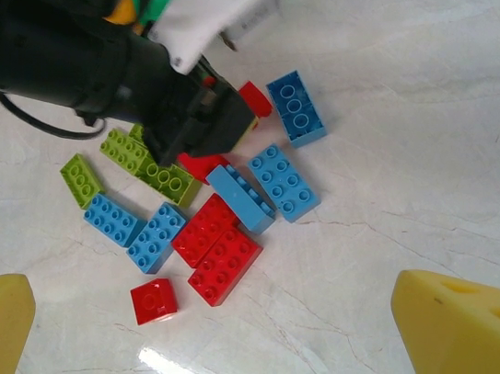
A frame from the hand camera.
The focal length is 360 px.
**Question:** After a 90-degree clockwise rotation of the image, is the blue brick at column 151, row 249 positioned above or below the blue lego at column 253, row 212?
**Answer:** above

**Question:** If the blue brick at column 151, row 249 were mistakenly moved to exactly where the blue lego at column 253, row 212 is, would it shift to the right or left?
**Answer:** right

